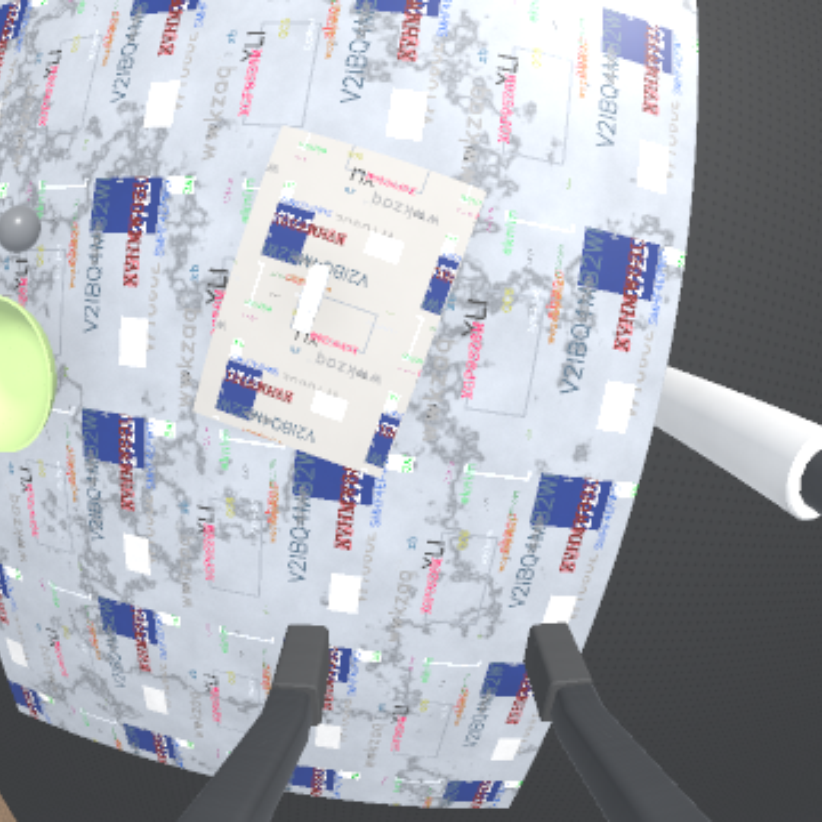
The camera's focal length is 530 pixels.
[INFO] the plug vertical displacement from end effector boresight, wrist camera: Up by 6.8 cm
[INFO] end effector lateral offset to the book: Left by 2.8 cm
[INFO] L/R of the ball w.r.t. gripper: Left
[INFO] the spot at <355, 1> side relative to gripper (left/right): Left
